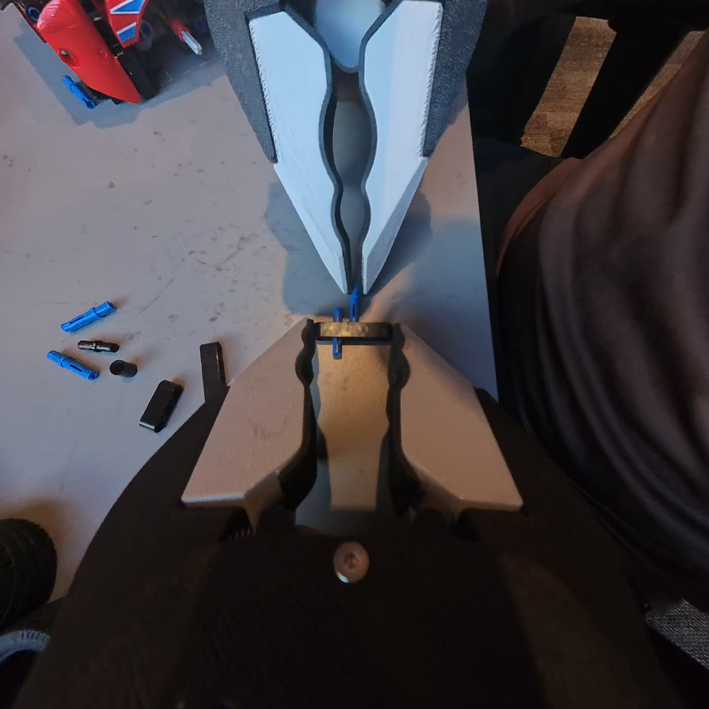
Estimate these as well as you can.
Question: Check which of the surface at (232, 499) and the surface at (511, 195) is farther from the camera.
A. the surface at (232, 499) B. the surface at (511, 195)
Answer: B. the surface at (511, 195)

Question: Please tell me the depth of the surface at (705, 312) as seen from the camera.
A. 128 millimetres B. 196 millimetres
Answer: A. 128 millimetres

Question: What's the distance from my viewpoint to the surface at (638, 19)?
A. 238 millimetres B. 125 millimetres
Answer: A. 238 millimetres

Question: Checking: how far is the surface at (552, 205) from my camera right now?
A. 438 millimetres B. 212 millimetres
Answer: B. 212 millimetres

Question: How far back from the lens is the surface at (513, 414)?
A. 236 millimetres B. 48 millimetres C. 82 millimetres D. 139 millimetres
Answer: A. 236 millimetres

